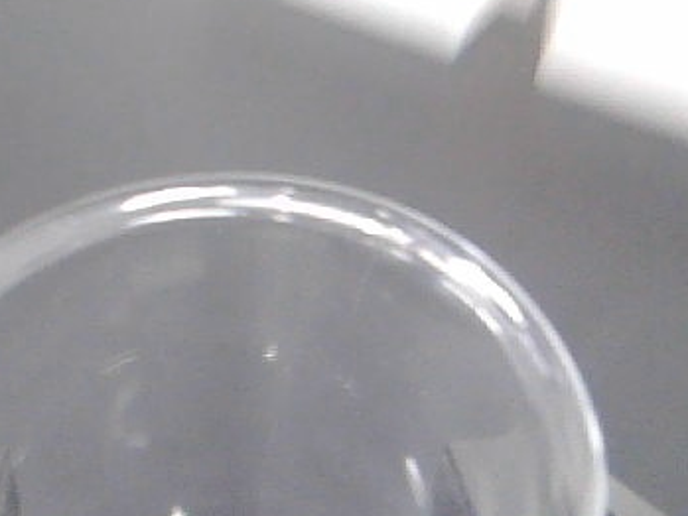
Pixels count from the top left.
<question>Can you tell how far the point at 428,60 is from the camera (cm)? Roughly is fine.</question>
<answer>Somewhere near 38 cm.</answer>
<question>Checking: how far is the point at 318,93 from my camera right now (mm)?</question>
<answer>About 365 mm from the camera.</answer>
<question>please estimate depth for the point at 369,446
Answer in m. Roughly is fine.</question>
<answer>Roughly 0.12 m.</answer>
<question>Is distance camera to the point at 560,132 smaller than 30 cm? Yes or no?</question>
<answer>no</answer>
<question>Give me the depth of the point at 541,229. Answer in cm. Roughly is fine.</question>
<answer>Approximately 35 cm.</answer>
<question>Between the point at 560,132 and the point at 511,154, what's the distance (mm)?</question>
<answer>roughly 19 mm</answer>
